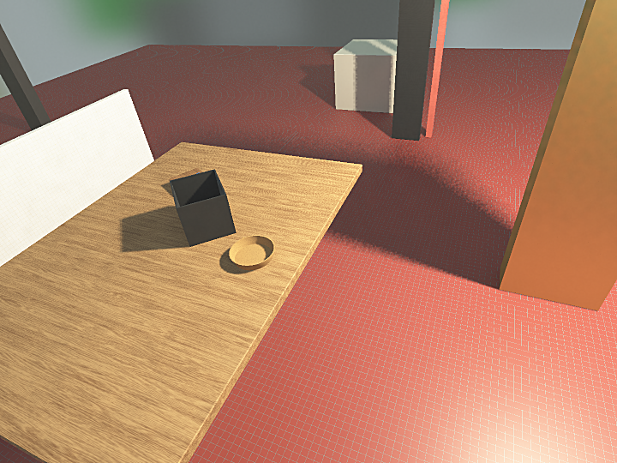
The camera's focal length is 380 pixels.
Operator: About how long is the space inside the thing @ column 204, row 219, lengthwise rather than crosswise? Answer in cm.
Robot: 15.1 centimeters
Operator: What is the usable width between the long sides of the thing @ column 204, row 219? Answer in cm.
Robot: 12.4 centimeters
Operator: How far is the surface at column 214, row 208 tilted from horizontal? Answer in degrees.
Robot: 90°
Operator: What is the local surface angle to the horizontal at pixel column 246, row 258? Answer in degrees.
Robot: 0°
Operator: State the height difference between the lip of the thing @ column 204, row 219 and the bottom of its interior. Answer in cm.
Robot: 12.6 centimeters
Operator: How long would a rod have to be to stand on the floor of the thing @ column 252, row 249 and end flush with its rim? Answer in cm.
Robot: 2.2 centimeters
